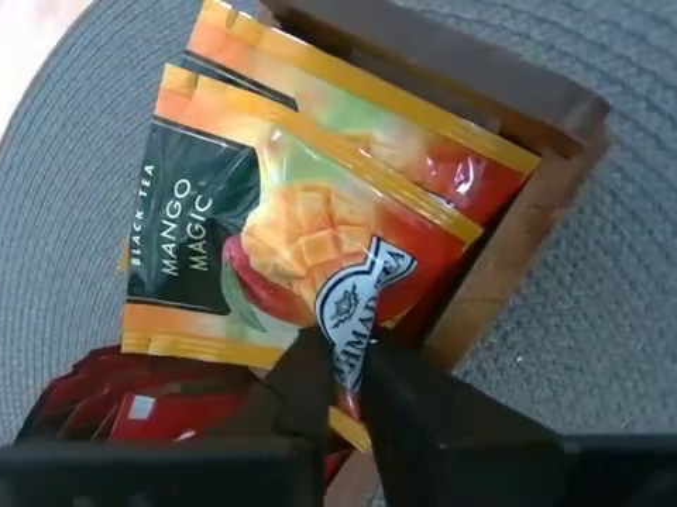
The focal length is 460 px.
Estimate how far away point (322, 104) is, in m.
0.088
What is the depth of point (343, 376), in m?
0.094
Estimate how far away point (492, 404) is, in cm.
6.7
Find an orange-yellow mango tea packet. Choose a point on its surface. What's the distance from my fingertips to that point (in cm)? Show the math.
Where the fingertips would meet: at (339, 337), depth ≈ 11.0 cm
Orange-yellow mango tea packet: at (454, 157), depth ≈ 8.5 cm
Ahead = object depth − fingertip depth = 8.5 − 11.0 = -2.5 cm
Right of the fingertips ≈ 1.9 cm
Down from the fingertips ≈ -3.8 cm
Total distance = √(ahead² + right² + down²) = √((-2.5)² + 1.9² + (-3.8)²) = 4.9 cm
